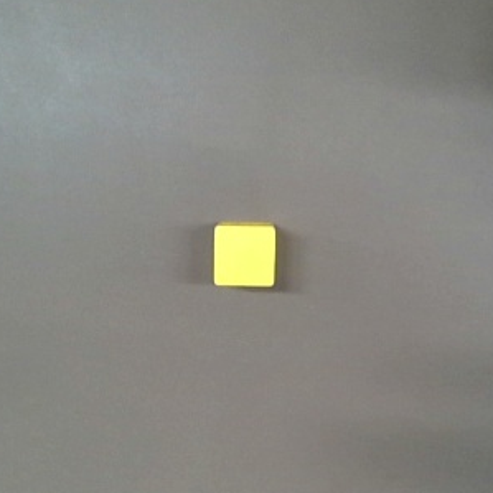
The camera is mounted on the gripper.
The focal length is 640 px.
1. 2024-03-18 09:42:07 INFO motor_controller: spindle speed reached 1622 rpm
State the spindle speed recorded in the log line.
The recorded spindle speed is 1622 rpm.
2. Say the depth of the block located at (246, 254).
52 cm
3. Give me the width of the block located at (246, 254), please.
5 cm
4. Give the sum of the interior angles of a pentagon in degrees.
540 degrees
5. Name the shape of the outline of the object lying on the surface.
Square with rounded corners
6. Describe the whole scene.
A single small yellow block sits near the middle of a plain grayish-brown surface. The surface is otherwise empty, with soft shadows beside the block and slightly brighter light toward the upper left.
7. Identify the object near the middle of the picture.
A yellow block
